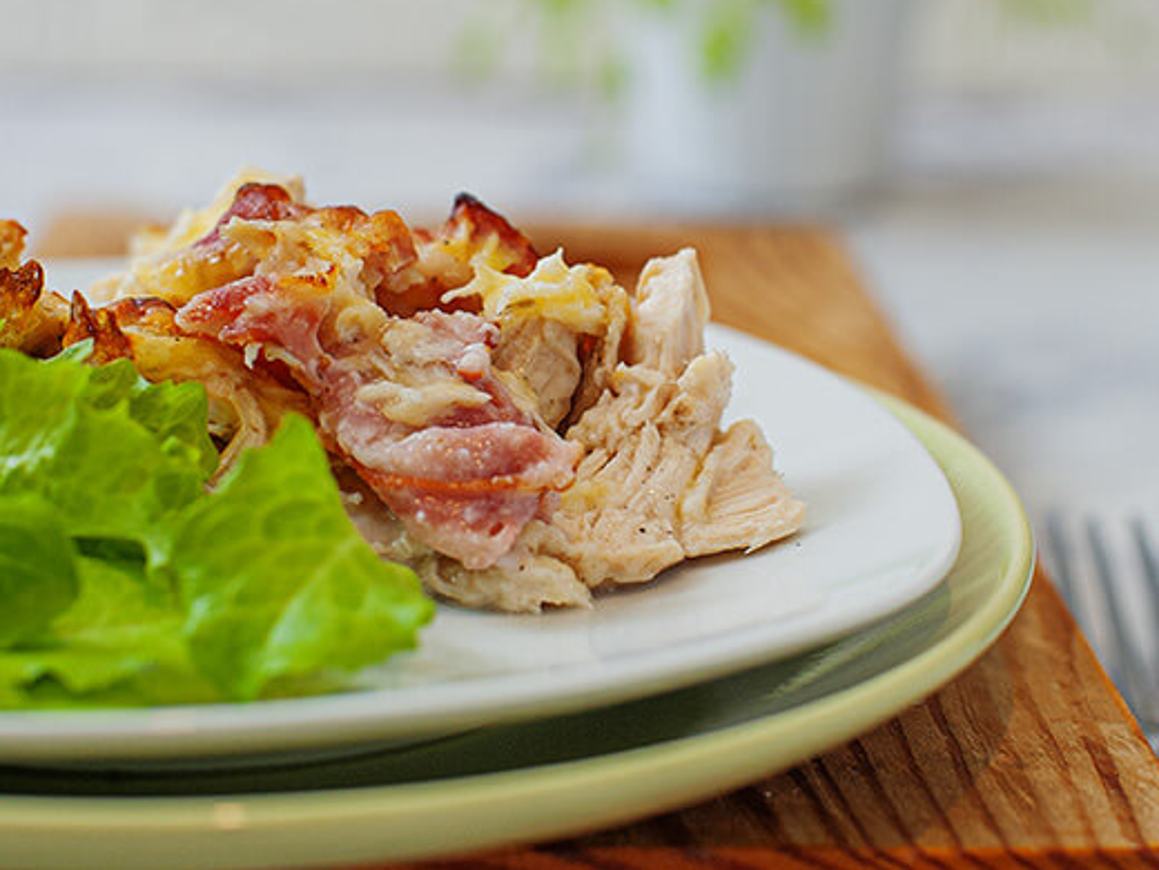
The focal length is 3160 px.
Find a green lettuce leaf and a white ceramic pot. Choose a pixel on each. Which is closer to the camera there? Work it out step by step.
Green lettuce leaf: pixel (286, 574), depth ≈ 46.7 cm
White ceramic pot: pixel (778, 99), depth ≈ 116.7 cm
Compare the depths: 46.7 < 116.7
Closer to the camera: green lettuce leaf
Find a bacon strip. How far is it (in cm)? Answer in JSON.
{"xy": [388, 453], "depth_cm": 51.7}
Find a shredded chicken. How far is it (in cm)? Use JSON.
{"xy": [645, 469], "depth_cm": 54.7}
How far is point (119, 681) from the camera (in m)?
0.46
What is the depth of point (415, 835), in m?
0.43
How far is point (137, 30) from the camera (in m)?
1.61
